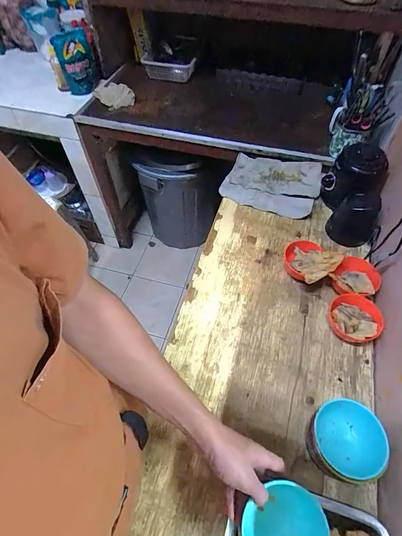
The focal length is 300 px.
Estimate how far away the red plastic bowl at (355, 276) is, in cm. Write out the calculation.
Edges: (329, 275), (380, 275)
True span ~ 12.5 cm
Span in the image = 380 - 329 = 51 px
Depth = focal length * true span / span in the image = 300 * 12.5 / 51 = 73.5 cm
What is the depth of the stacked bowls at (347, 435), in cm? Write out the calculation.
Edges: (347, 398), (347, 482)
True span ~ 14.8 cm
Span in the image = 482 - 398 = 84 px
Depth = focal length * true span / span in the image = 300 * 14.8 / 84 = 52.9 cm
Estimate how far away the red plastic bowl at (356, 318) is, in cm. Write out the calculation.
Edges: (328, 318), (383, 318)
True span ~ 12.5 cm
Span in the image = 383 - 328 = 55 px
Depth = focal length * true span / span in the image = 300 * 12.5 / 55 = 68.2 cm
